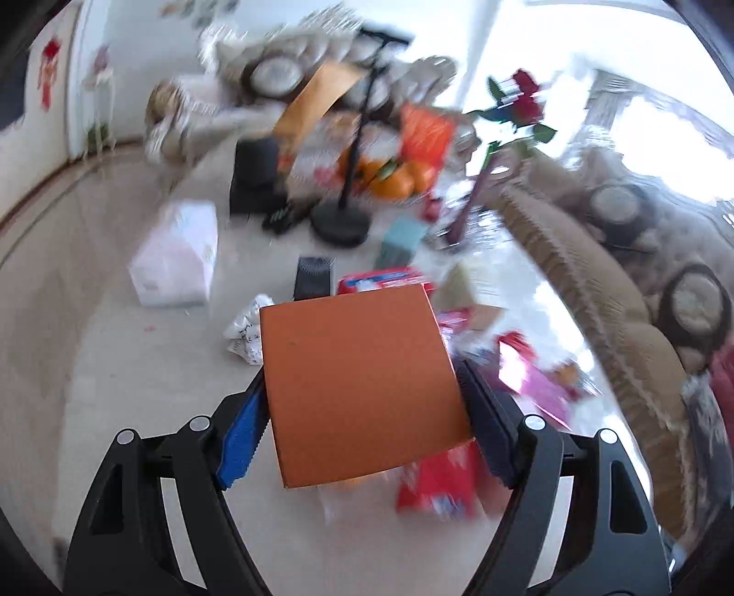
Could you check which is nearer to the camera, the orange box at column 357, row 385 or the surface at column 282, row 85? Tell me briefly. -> the orange box at column 357, row 385
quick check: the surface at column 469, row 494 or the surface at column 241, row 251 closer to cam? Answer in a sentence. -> The surface at column 469, row 494 is the nearer one.
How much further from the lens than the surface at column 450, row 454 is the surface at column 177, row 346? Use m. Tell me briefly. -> 0.046 m behind.
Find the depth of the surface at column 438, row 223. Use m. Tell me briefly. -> Looks like 0.560 m.
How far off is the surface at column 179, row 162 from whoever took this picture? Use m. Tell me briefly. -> Approximately 1.043 m.
